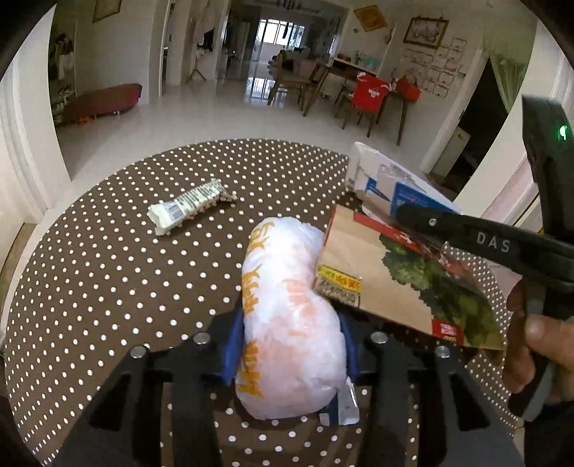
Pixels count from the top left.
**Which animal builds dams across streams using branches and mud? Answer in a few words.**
The beaver

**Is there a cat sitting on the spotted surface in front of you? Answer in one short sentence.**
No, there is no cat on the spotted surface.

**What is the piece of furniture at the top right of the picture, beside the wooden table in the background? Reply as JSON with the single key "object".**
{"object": "red chair"}

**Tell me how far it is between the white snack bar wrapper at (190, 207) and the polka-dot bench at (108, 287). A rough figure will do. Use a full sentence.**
The actual distance between the white snack bar wrapper at (190, 207) and the polka-dot bench at (108, 287) is close to 10cm.

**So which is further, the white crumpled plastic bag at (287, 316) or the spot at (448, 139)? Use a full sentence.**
In this photo, of the white crumpled plastic bag at (287, 316) and the spot at (448, 139), the more distant one is the spot at (448, 139).

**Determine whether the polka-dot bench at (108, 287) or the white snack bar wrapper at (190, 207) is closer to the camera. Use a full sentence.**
Comparing the polka-dot bench at (108, 287) and the white snack bar wrapper at (190, 207), the smaller distance from the camera belongs to the polka-dot bench.

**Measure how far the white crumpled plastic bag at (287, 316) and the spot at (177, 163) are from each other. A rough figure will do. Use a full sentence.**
The vector from the white crumpled plastic bag at (287, 316) to the spot at (177, 163) has a length of 21cm.

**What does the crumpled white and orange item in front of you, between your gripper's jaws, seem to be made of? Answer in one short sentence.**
It seems to be made of thin plastic.

